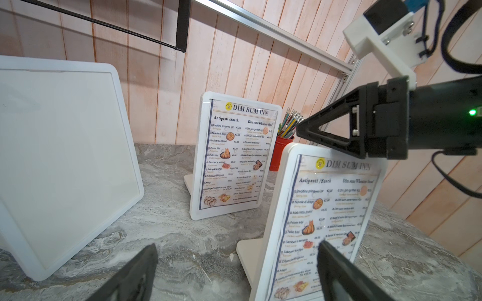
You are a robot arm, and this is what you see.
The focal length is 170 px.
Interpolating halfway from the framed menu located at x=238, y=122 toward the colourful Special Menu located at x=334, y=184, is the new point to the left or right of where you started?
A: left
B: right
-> B: right
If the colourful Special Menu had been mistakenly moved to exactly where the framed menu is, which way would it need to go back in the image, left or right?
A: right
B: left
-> A: right
